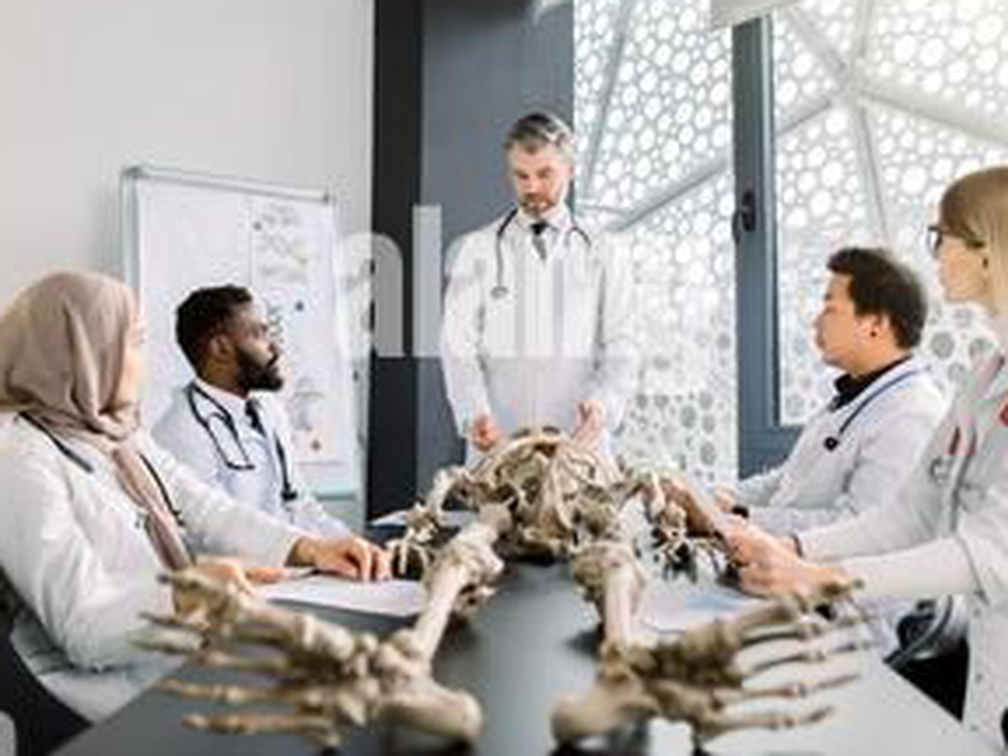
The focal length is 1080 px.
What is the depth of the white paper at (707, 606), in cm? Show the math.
Edges: (643, 611), (759, 602)
Physical span ≈ 13.0 cm
Span in pixels = √((759 - 643)² + (611 - 602)²) = 116 px
Depth = focal length × physical span / span in pixels = 1080 × 13.0 / 116 = 121.0 cm
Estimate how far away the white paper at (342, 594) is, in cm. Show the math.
Edges: (260, 589), (424, 601)
Physical span ≈ 19.1 cm
Span in pixels = √((424 - 260)² + (601 - 589)²) = 164 px
Depth = focal length × physical span / span in pixels = 1080 × 19.1 / 164 = 125.8 cm
